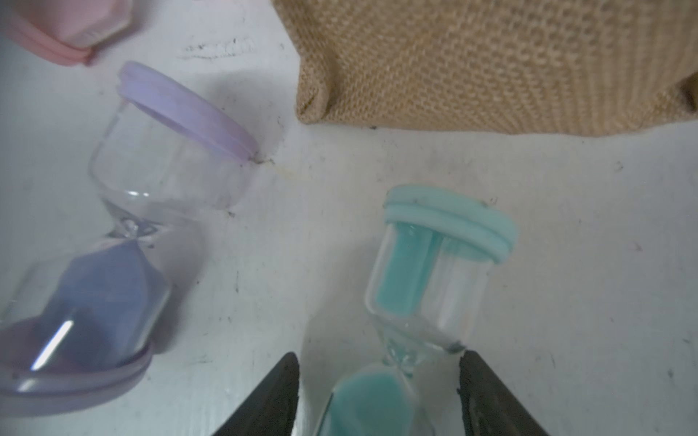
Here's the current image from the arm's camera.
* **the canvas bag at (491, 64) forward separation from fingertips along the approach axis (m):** 0.022
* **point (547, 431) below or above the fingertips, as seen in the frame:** below
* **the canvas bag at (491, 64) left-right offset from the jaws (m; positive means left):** -0.035
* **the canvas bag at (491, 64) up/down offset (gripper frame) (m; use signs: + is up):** +0.095
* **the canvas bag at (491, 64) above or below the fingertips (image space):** above
